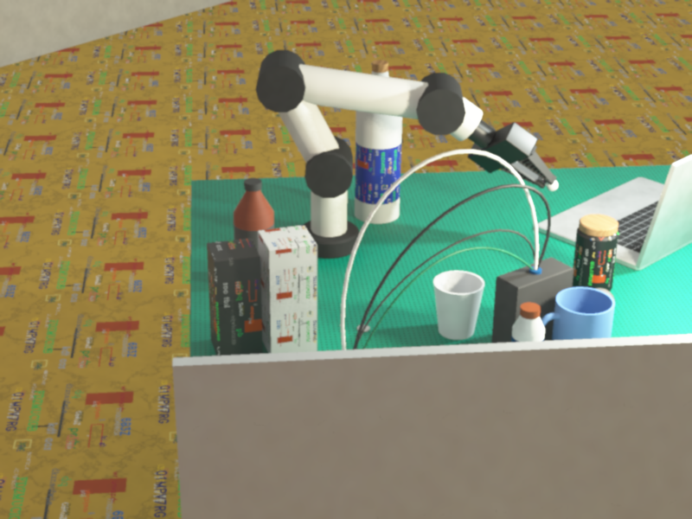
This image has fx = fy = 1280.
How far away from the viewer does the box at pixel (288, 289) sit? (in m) 1.98
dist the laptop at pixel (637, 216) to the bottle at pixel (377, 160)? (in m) 0.53
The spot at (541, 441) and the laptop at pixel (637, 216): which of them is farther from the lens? laptop at pixel (637, 216)
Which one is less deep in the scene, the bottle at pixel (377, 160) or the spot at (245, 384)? spot at (245, 384)
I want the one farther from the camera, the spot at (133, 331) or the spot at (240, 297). spot at (133, 331)
